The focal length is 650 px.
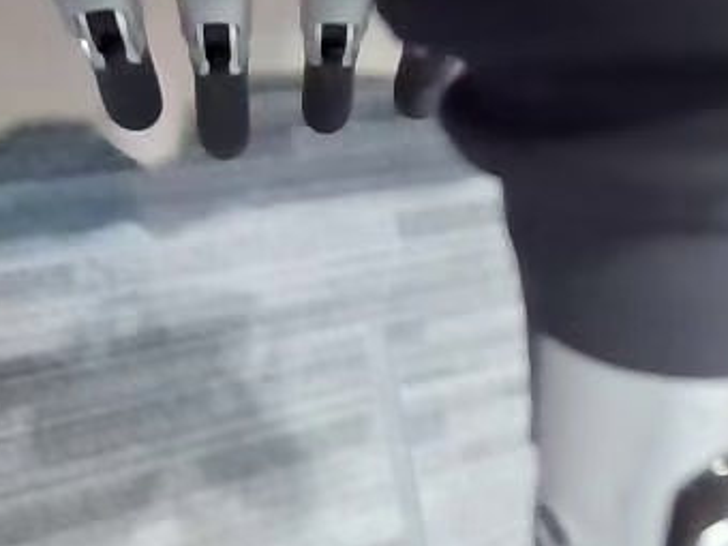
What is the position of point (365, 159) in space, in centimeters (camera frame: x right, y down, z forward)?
(0.0, -12.8, 72.1)

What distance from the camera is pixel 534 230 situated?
74mm

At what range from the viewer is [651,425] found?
83 mm

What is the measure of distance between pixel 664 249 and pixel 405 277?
657 millimetres

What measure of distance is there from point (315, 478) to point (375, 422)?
8.6cm

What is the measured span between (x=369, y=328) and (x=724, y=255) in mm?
635

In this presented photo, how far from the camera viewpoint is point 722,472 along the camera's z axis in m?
0.084

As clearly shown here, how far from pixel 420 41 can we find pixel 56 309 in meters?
0.596

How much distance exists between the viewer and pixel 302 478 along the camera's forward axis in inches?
25.70

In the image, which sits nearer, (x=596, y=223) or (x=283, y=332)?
(x=596, y=223)

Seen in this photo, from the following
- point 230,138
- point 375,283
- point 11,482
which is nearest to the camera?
point 230,138

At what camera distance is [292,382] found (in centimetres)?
66.1

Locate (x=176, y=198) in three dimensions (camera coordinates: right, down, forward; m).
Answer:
(-0.191, -0.076, 0.635)

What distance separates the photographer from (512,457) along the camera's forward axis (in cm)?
76.8

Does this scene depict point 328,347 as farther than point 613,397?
Yes

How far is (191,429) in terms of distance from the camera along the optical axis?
2.030 feet

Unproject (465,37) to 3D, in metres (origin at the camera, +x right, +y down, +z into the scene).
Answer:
(0.010, -0.022, 0.061)

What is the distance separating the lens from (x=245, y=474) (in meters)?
0.633

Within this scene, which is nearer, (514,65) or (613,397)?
(514,65)

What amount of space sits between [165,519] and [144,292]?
0.695ft

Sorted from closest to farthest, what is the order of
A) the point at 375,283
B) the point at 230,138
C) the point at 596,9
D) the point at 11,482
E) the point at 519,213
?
the point at 596,9 → the point at 519,213 → the point at 230,138 → the point at 11,482 → the point at 375,283

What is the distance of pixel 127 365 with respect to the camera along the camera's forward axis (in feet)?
1.967

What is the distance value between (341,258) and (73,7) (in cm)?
58.8
